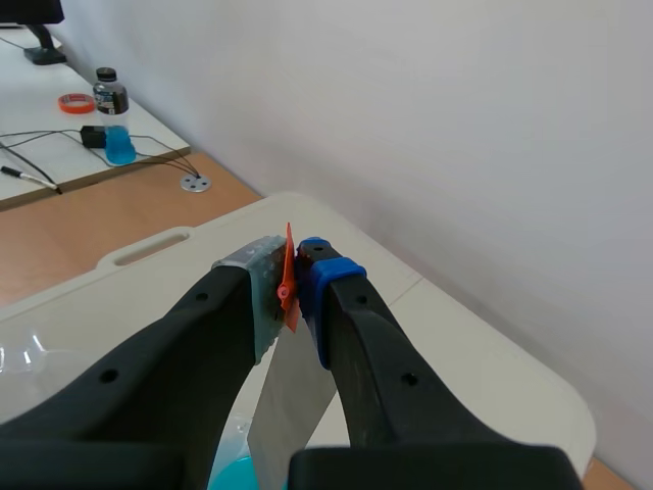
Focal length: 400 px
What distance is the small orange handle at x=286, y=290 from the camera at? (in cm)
Approx. 12.1 cm
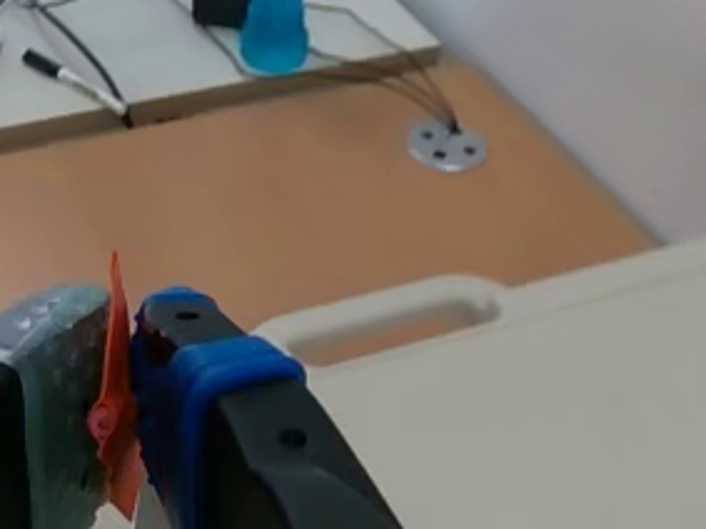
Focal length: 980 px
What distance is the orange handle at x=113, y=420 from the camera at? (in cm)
Approx. 11.8 cm
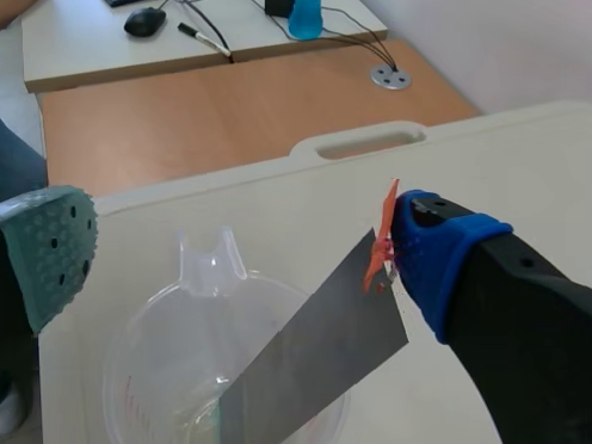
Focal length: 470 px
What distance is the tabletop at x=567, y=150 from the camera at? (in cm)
Approx. 41.6 cm
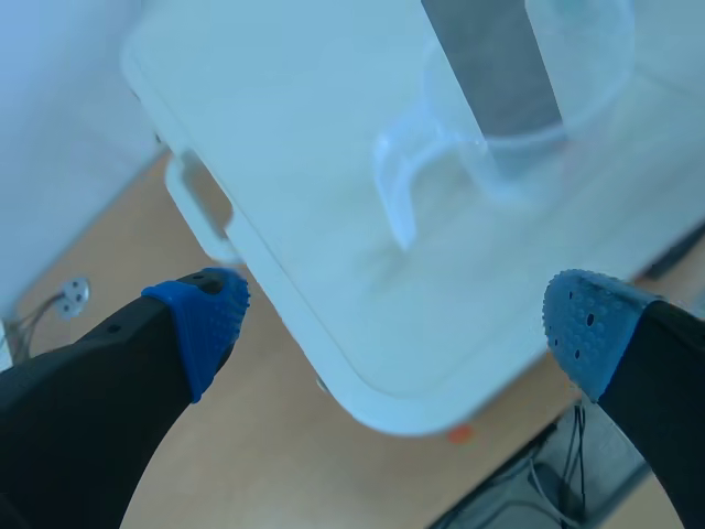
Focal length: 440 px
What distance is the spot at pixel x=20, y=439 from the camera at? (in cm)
Approx. 5.9 cm
